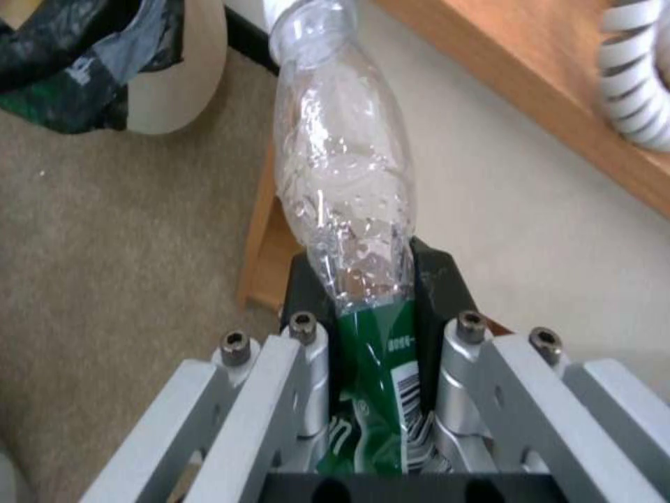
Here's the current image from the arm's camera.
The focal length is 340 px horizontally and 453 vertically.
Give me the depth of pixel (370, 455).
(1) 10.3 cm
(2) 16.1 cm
(1) 10.3 cm
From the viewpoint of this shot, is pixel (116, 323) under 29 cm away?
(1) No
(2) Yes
(1) No
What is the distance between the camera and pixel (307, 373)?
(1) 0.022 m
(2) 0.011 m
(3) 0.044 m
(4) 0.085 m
(4) 0.085 m
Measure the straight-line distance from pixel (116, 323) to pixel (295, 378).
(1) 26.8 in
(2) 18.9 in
(2) 18.9 in
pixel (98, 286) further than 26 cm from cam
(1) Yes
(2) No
(1) Yes
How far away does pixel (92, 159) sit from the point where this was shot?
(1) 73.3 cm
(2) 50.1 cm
(2) 50.1 cm
